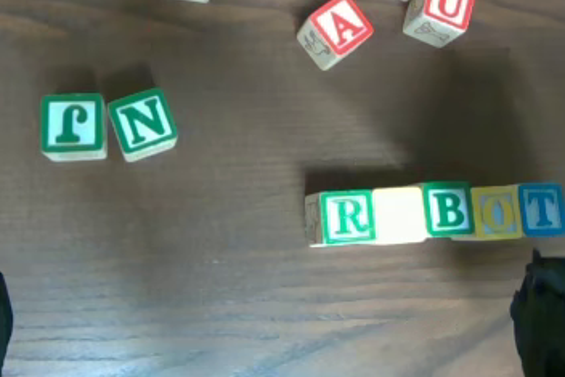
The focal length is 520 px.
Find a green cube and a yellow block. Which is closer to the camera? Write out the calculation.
Green cube: at (73, 121), depth: about 26.2 cm
Yellow block: at (495, 201), depth: about 29.5 cm
Compare the depths: 26.2 < 29.5
Answer: green cube
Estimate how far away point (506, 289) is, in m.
0.32
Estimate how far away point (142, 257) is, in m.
0.28
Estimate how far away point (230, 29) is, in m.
0.32
